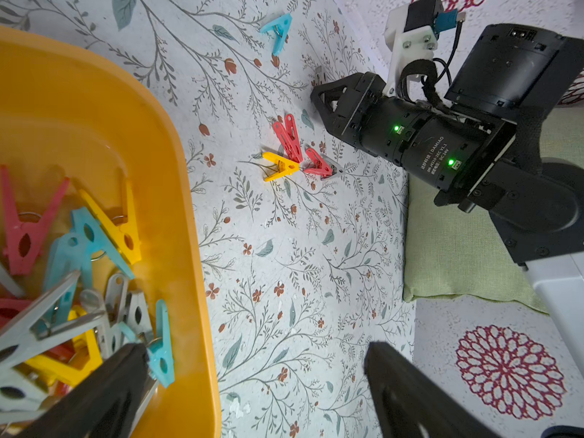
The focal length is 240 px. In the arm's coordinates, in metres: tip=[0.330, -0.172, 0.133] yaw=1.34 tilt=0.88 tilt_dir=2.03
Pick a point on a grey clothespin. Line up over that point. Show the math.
Grey clothespin: at (15, 344)
Going straight down, the gripper lands at: (159, 298)
Offset right in the image ≈ -0.071 m
Offset up in the image ≈ -0.007 m
Image right, in the arm's axes = (cos(yaw), sin(yaw)) = (cos(1.34), sin(1.34)) = (0.229, 0.973)
Image up, in the arm's axes = (-sin(yaw), cos(yaw)) = (-0.973, 0.229)
Move = offset right × image right + offset up × image up = -0.071 × (0.229, 0.973) + (-0.007) × (-0.973, 0.229) = (-0.009, -0.071) m
Target = tip + move = (0.330, -0.172) + (-0.009, -0.071) = (0.321, -0.243) m
Length of the move = √((-0.009)² + (-0.071)²) = 0.072 m
Already lined up (within 0.02 m)? 0.072 ≥ 0.02, so no
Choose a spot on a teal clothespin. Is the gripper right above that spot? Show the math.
Teal clothespin: at (278, 26)
Going straight down, the gripper lands at: (159, 298)
Offset right in the image ≈ 0.143 m
Offset up in the image ≈ 0.274 m
Image right, in the arm's axes = (cos(yaw), sin(yaw)) = (cos(1.34), sin(1.34)) = (0.229, 0.973)
Image up, in the arm's axes = (-sin(yaw), cos(yaw)) = (-0.973, 0.229)
Move = offset right × image right + offset up × image up = 0.143 × (0.229, 0.973) + 0.274 × (-0.973, 0.229) = (-0.234, 0.202) m
Target = tip + move = (0.330, -0.172) + (-0.234, 0.202) = (0.096, 0.030) m
Length of the move = √((-0.234)² + 0.202²) = 0.309 m
Lined up (within 0.02 m)? 0.309 ≥ 0.02, so no
